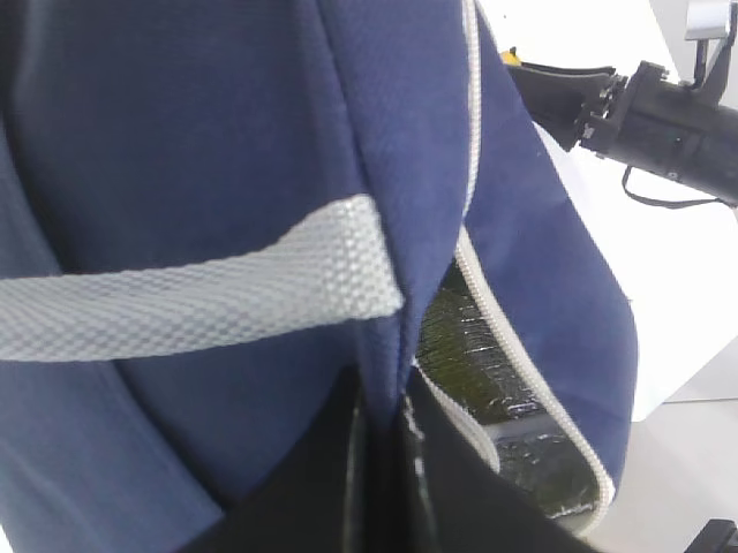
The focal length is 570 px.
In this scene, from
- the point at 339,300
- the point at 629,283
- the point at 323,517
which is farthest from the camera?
the point at 629,283

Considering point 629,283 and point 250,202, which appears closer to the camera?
point 250,202

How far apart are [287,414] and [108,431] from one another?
48 mm

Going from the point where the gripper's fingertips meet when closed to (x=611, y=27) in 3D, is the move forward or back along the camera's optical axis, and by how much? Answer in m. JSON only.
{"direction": "forward", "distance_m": 0.641}

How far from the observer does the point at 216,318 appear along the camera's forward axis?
0.10 metres

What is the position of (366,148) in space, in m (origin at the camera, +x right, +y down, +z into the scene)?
(0.000, -0.019, 0.096)

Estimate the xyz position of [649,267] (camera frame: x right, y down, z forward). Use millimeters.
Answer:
(312, 11, 635)

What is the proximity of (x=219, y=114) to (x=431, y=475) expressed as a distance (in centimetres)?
7.7

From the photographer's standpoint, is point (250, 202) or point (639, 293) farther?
point (639, 293)

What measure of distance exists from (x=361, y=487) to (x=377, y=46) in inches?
2.80

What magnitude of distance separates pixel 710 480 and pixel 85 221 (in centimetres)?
115.8

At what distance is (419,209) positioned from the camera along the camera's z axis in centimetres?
10.0

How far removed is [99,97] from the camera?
11.8cm

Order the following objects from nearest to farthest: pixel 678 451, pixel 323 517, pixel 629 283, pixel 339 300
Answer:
pixel 323 517 < pixel 339 300 < pixel 629 283 < pixel 678 451

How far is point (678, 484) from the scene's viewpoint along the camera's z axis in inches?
41.20

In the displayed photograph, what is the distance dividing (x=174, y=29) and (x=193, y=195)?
1.26 inches

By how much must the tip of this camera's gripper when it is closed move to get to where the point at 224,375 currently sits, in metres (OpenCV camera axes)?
(-0.033, -0.007, 0.001)

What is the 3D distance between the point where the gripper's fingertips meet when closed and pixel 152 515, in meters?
0.07

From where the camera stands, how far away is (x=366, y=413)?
96mm

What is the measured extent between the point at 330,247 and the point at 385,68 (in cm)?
3.2

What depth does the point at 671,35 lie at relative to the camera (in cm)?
86.2

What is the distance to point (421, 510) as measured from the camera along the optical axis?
6.9 cm

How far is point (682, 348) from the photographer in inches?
24.46

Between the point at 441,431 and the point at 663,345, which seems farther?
the point at 663,345

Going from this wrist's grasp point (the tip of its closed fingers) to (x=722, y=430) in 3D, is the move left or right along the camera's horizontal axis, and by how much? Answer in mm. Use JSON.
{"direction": "right", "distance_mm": 579}

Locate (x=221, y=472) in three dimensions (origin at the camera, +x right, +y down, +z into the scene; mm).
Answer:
(-34, 50, 132)

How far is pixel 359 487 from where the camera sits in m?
0.08
